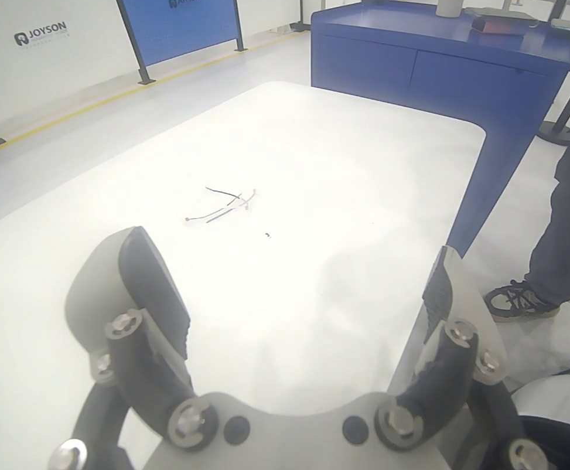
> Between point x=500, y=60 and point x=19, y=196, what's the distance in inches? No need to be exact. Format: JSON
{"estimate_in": 94}
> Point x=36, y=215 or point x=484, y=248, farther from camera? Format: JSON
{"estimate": "point x=484, y=248"}
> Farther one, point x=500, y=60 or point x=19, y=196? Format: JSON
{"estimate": "point x=19, y=196"}
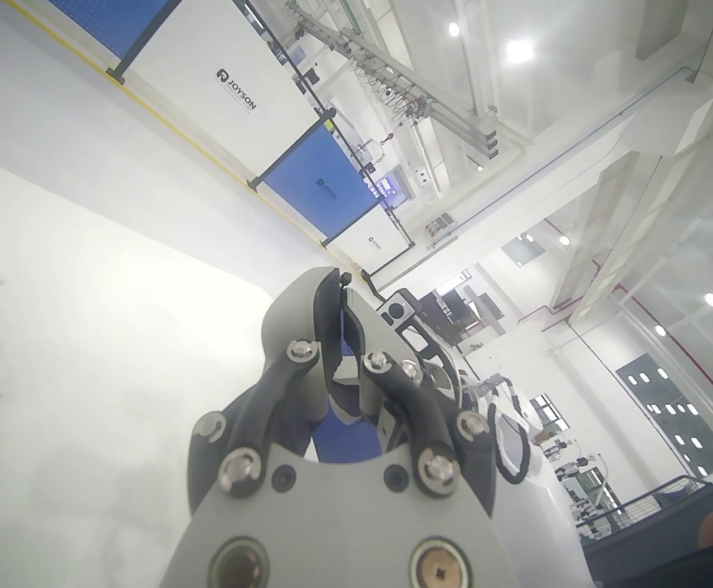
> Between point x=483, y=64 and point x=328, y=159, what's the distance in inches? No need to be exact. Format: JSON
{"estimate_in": 117}
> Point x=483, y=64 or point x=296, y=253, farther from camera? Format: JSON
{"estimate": "point x=483, y=64"}
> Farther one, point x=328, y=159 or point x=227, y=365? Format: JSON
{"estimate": "point x=328, y=159"}
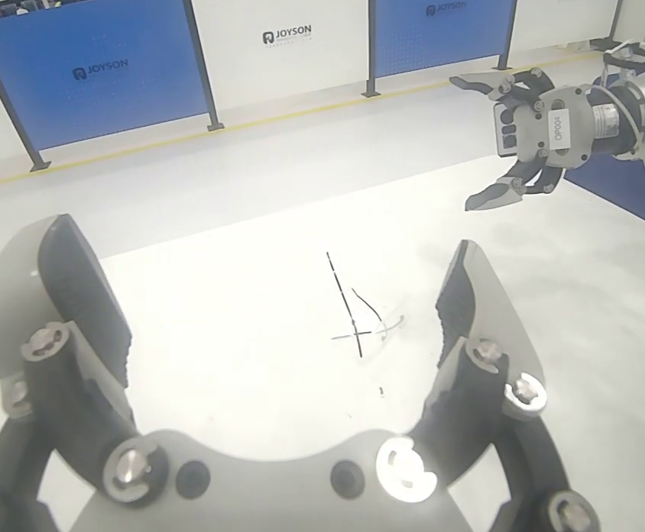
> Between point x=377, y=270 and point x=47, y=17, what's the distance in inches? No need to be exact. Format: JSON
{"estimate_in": 117}
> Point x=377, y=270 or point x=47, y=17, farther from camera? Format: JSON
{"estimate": "point x=47, y=17"}
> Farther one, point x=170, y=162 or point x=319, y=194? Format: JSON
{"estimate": "point x=170, y=162"}
